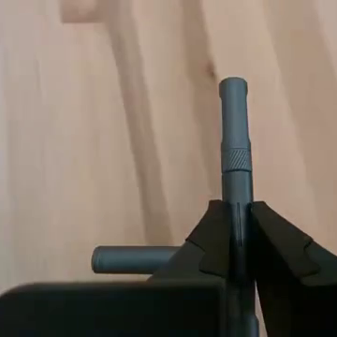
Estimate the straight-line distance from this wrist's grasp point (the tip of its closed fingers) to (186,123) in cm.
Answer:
8.8

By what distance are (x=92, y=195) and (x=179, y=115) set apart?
0.066 m

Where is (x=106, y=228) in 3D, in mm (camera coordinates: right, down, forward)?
(-31, 31, 163)

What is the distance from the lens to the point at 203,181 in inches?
6.78

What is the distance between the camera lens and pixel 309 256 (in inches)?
2.50

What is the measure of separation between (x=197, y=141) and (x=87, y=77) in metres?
0.073

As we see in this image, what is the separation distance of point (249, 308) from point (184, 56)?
0.154 metres

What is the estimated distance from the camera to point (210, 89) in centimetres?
18.7

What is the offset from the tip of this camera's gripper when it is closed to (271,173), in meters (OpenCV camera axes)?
(0.035, -0.016, 0.070)

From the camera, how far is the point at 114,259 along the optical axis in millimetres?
101

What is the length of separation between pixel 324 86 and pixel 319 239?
102mm

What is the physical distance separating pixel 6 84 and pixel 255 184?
0.487 feet

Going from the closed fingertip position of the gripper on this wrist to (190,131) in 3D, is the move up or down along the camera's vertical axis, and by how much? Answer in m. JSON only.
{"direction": "up", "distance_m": 0.041}

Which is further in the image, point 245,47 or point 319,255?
point 245,47

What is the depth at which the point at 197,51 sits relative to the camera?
0.193 m

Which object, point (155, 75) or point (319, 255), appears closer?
point (319, 255)

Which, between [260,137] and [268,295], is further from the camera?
[260,137]

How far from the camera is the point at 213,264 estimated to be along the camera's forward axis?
63mm

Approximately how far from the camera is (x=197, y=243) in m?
0.073

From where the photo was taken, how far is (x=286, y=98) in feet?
0.620

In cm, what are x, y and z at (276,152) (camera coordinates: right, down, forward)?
(6.6, -0.9, 17.9)

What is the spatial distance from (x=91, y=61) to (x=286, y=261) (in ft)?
0.536

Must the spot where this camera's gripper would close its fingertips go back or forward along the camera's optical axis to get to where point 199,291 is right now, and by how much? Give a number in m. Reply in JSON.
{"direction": "back", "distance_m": 0.071}

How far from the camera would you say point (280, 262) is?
6.7 cm

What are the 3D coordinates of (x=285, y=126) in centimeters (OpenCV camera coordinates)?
(7.3, -2.6, 18.4)
